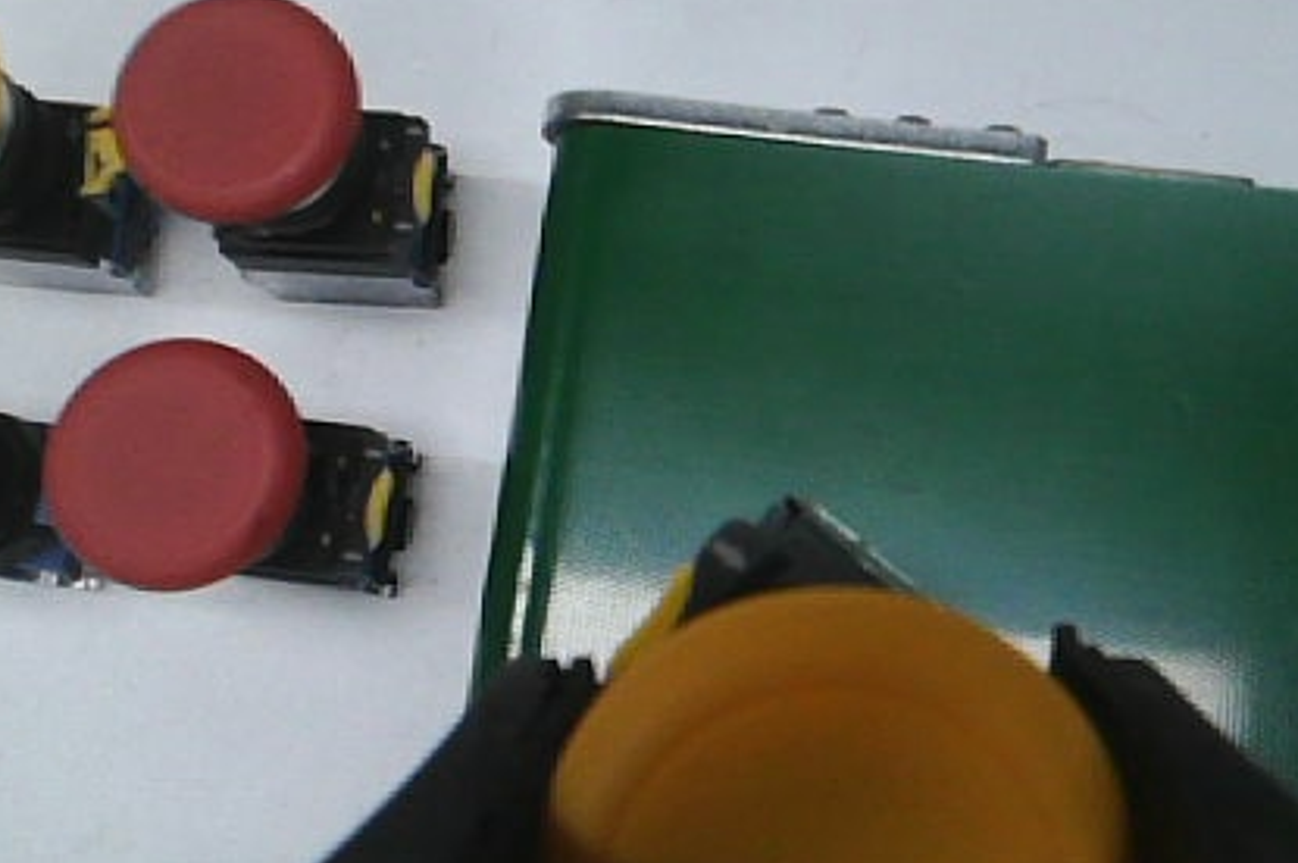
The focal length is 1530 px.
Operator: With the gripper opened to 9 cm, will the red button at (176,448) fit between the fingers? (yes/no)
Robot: yes
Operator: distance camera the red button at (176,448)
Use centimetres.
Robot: 23.0 cm
